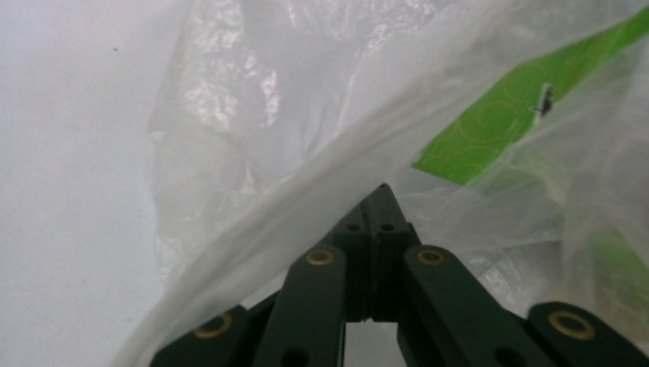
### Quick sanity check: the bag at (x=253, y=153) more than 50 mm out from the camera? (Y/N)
Y

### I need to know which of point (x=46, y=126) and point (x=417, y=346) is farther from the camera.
point (x=46, y=126)

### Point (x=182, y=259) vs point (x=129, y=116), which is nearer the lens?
point (x=182, y=259)

